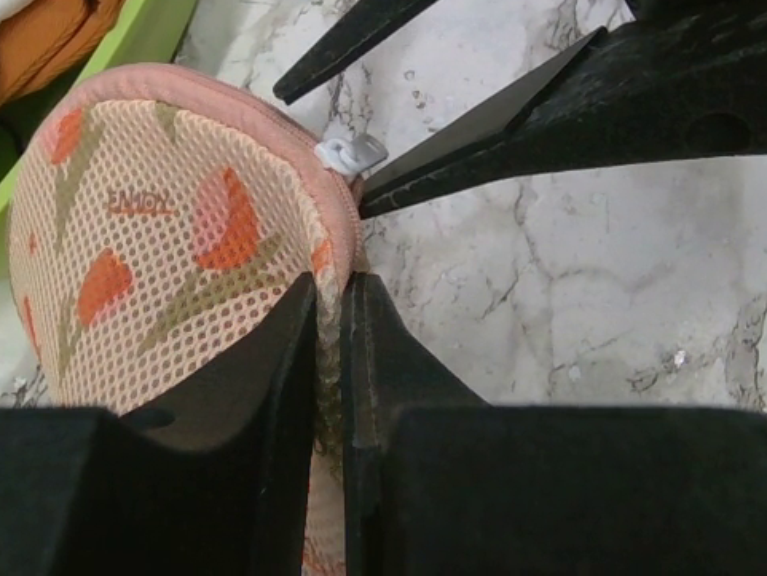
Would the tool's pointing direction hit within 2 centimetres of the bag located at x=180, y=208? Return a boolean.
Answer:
false
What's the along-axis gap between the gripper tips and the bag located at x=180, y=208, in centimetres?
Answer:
2.9
